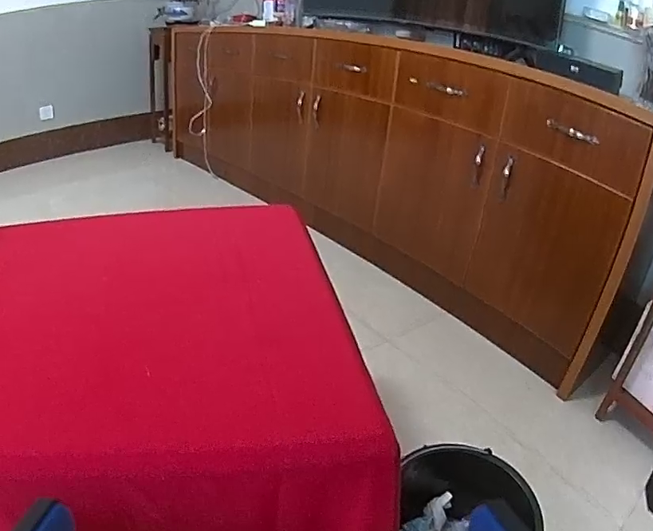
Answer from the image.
Prompt: Could you estimate how far the spot at pixel (205, 296) is from the camera? (Unit: cm) Round it. Format: JSON
Response: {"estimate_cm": 56}

Prompt: What's the camera's distance to the spot at pixel (175, 449)? (Unit: cm) Round it. Format: JSON
Response: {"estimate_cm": 35}

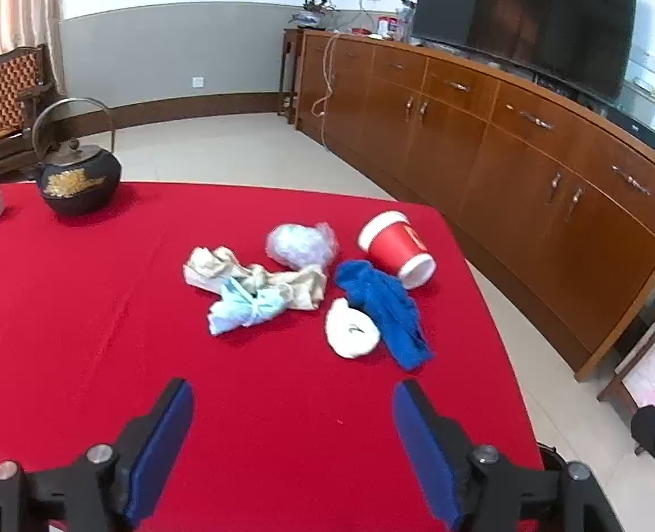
Prompt: Could you estimate how far the spot at pixel (477, 465) is from the camera? (Unit: cm) Round it. Format: JSON
Response: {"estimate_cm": 7}

Prompt: What's the camera's distance to the spot at pixel (85, 353)? (Unit: cm) Round it. Format: JSON
Response: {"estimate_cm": 28}

